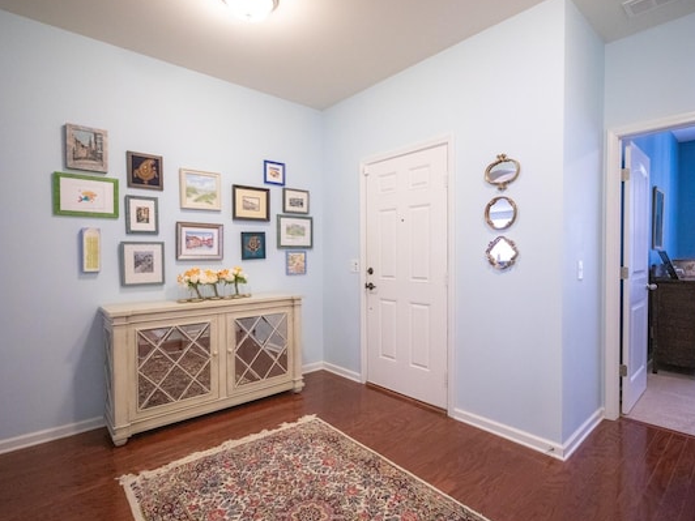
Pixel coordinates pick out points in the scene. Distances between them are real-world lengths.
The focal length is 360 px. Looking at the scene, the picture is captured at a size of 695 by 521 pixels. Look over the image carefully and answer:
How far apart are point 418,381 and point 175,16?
126 inches

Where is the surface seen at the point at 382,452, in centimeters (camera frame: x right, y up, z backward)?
(23, -122, -230)

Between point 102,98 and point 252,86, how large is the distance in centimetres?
122

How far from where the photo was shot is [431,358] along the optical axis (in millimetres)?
2951

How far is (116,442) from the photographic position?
251 cm

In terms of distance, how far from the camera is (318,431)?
2585 mm

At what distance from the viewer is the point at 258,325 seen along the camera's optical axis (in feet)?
10.2

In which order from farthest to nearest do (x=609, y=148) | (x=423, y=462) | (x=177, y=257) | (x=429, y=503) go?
(x=177, y=257) → (x=609, y=148) → (x=423, y=462) → (x=429, y=503)

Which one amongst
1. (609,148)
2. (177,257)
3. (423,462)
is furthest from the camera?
(177,257)

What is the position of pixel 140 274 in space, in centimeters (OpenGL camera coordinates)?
(-160, -11, -298)

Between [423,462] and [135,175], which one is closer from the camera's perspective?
[423,462]

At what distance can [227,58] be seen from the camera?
3.00 m

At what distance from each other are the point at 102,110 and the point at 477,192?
9.27ft

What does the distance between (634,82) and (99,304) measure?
4207 mm

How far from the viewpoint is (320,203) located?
159 inches

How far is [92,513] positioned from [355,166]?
10.1ft

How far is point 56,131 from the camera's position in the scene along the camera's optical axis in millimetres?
2701

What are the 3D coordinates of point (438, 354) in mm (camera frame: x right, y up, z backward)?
(743, -761, -2897)

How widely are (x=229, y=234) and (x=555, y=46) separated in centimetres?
289

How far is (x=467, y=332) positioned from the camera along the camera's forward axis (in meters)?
2.67

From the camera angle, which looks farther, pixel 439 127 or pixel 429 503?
pixel 439 127

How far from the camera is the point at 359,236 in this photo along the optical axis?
358cm

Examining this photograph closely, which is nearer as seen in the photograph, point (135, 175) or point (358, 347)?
point (135, 175)
